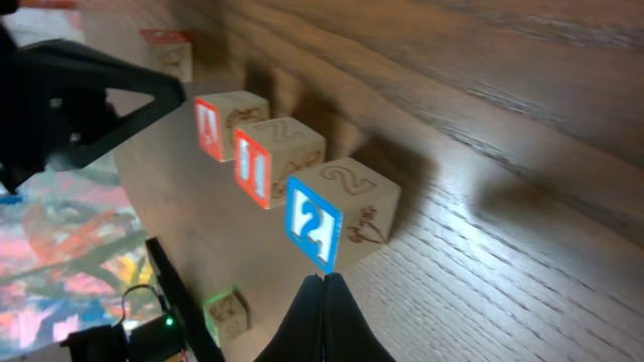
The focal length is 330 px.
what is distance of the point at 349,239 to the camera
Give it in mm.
Depth: 109 mm.
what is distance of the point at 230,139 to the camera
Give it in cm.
16.8 cm from the camera.
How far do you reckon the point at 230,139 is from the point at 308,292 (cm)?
Roughly 10.8 cm in a straight line.
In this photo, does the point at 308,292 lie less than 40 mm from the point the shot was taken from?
no
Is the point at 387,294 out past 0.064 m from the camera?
yes
